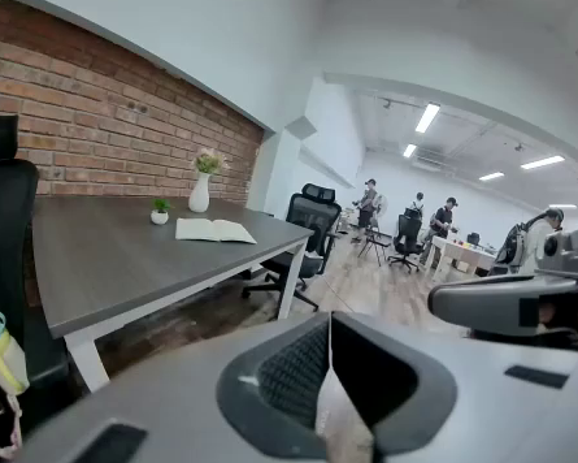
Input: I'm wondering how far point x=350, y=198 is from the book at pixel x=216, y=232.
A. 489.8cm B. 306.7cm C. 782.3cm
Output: A.
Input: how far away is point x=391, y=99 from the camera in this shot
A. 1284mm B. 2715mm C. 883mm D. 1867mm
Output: B.
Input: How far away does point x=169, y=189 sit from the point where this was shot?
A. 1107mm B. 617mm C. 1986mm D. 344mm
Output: A.
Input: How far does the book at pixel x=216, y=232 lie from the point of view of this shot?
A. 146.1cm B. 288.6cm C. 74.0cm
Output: C.
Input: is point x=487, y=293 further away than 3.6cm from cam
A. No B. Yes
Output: B.
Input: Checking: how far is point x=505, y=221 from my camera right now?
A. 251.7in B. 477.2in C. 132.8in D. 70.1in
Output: C.
